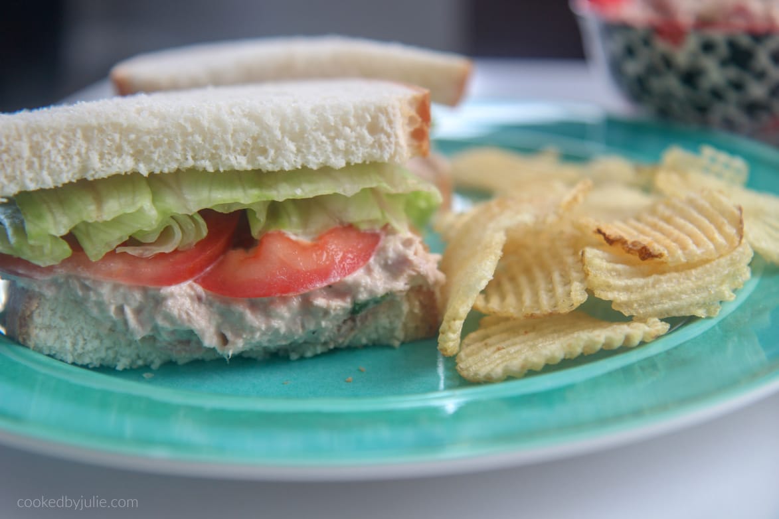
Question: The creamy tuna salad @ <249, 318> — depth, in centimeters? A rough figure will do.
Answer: 29 cm

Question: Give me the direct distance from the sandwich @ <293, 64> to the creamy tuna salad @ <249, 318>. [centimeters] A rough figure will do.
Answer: 15 cm

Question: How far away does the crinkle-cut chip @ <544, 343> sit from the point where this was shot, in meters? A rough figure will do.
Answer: 0.27 m

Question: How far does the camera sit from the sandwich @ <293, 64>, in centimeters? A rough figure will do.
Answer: 41 cm

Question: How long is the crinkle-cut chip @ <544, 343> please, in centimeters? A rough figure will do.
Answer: 5 cm

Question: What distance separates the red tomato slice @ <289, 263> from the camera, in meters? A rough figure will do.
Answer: 0.29 m

